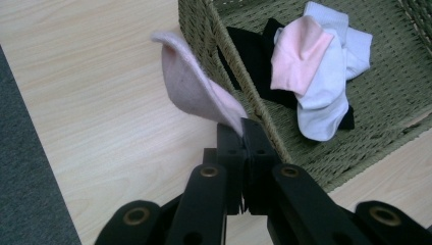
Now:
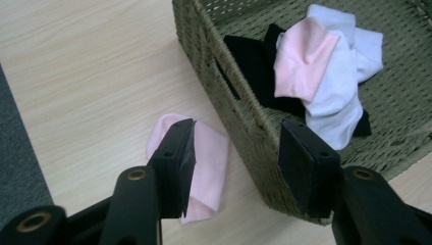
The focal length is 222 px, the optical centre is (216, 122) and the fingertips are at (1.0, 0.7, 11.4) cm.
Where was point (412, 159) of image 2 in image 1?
[386, 151]
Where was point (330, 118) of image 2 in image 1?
[319, 112]
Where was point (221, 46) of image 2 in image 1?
[227, 39]
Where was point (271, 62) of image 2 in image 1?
[269, 56]
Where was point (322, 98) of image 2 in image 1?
[313, 93]
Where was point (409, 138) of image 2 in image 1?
[386, 132]
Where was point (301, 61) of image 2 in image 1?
[297, 57]
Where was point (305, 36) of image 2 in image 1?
[302, 33]
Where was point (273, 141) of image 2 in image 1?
[270, 129]
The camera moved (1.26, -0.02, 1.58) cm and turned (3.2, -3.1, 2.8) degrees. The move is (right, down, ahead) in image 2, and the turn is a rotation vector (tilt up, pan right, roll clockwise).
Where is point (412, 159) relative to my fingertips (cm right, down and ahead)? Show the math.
Same point in image 1: (386, 151)
Lens distortion: small
Without the rotation = (386, 151) rotated by (-3.2, 3.1, -2.8) degrees = (409, 156)
Shift in x = 409 - 412 = -3 px, too small to triangulate
Depth ≈ 16.6 cm
Right of the camera = (x - centre x) * depth / focal length = (412 - 216) * 16.6 / 222 = 14.7 cm
Down from the camera = (y - centre y) * depth / focal length = (159 - 122) * 16.6 / 222 = 2.8 cm
Offset = (right, down, depth) - fingertips = (14.7, 2.8, 16.6) - (1.0, 0.7, 11.4) = (13.7, 2.1, 5.2) cm
Is that point where the fingertips would close? no
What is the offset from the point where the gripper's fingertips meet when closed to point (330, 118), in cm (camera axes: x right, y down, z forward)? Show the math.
Same point in image 1: (319, 112)
Lens distortion: small
Without the rotation = (319, 112) rotated by (-3.2, 3.1, -2.8) degrees = (333, 119)
Shift in x = 333 - 330 = 3 px, too small to triangulate
Depth ≈ 26.3 cm
Right of the camera ≈ 13.7 cm
Down from the camera ≈ -0.5 cm
Offset = (right, down, depth) - fingertips = (13.7, -0.5, 26.3) - (1.0, 0.7, 11.4) = (12.7, -1.2, 14.9) cm
Is that point where the fingertips would close? no
